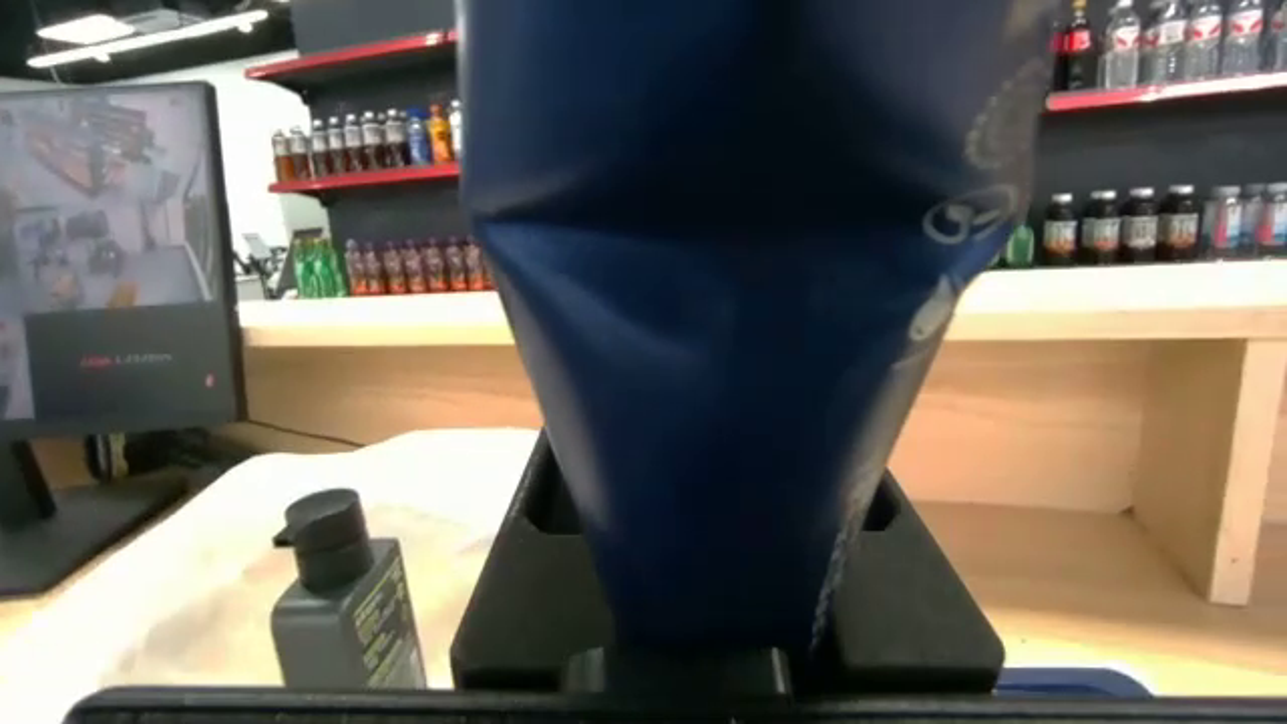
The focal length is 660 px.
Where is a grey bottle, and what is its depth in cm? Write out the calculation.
Position in the image: (346, 614)
Edge pixels: (274, 606), (407, 583)
Span in the image = √((407 - 274)² + (606 - 583)²) = 135 px
Physical span ≈ 5.8 cm
Distance = focal length · physical span / span in the image = 660 · 5.8 / 135 = 28.4 cm
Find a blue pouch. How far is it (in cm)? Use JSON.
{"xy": [745, 302], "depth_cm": 4.7}
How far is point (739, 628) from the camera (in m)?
0.064
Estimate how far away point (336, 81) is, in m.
2.097
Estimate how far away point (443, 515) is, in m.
0.372
